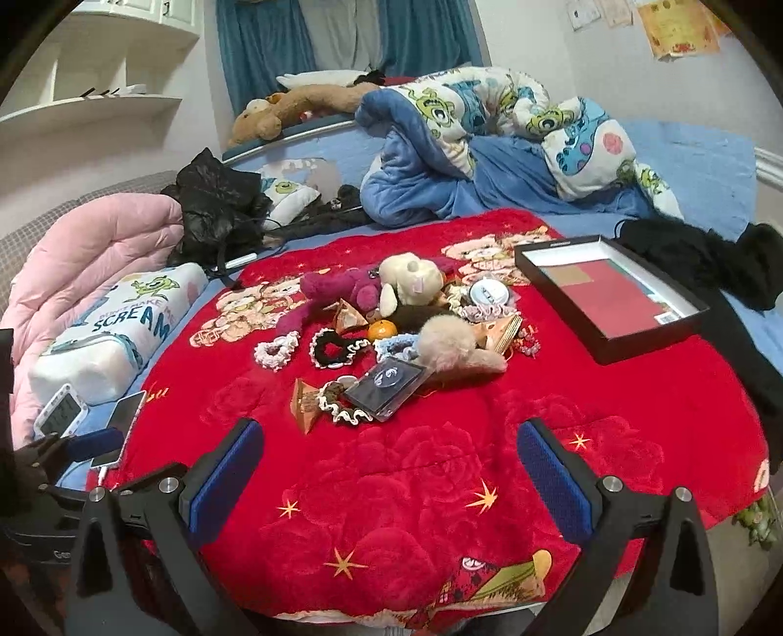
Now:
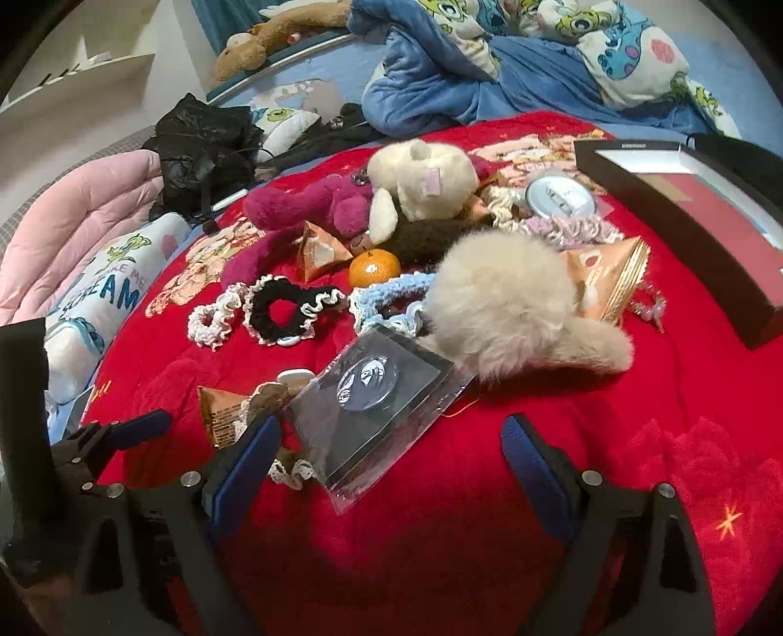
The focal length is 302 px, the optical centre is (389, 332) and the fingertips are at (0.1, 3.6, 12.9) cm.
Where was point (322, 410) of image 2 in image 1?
[366, 388]
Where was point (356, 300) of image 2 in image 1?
[377, 345]
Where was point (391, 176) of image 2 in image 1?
[394, 277]
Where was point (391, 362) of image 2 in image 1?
[399, 369]
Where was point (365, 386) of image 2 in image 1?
[388, 378]
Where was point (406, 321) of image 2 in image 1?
[403, 355]
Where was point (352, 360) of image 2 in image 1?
[379, 370]
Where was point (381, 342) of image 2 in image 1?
[393, 362]
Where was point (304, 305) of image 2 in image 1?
[349, 346]
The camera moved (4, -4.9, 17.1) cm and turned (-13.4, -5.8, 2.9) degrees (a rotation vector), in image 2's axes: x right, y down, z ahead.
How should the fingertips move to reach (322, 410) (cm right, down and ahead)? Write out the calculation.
Same point in image 1: (366, 388)
Lens distortion: small
With the camera's turn undone = (366, 388) rotated by (13.4, 5.8, -2.9) degrees = (398, 317)
Parallax in y = 317 - 410 = -93 px
Pixels from centre = 317 - 332 = -15 px
Depth = (focal length × move down - pixels from centre × move ahead) / parallax = (302 × (-4.9) - (-15) × 17.1) / (-93) = (-1479.8 - (-256.5)) / (-93) = -1223.3 / (-93) = 13.2 cm
Right of the camera ≈ -3.1 cm
Down from the camera ≈ 3.5 cm
From the fingertips = (right, down, depth) - fingertips = (-3.1, 3.5, 13.2) - (0.1, 3.6, 12.9) = (-3.2, -0.1, 0.3) cm
Between the fingers? maybe
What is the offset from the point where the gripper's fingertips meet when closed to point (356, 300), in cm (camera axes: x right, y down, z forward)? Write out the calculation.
Same point in image 1: (377, 345)
Lens distortion: small
With the camera's turn undone = (377, 345) rotated by (13.4, 5.8, -2.9) degrees = (407, 273)
Parallax in x = 407 - 356 = 51 px
Pixels from centre = 407 - 389 = 18 px
Depth = (focal length × move right - pixels from centre × move ahead) / parallax = (302 × 4 - 18 × 17.1) / 51 = (1208 - 307.8) / 51 = 900.2 / 51 = 17.7 cm
Right of the camera = (x - centre x) × depth / focal length = (356 - 389) × 17.7 / 302 = -1.9 cm
Down from the camera = (y - centre y) × depth / focal length = (300 - 332) × 17.7 / 302 = -1.9 cm
From the fingertips = (right, down, depth) - fingertips = (-1.9, -1.9, 17.7) - (0.1, 3.6, 12.9) = (-2.0, -5.5, 4.8) cm
Between the fingers? no
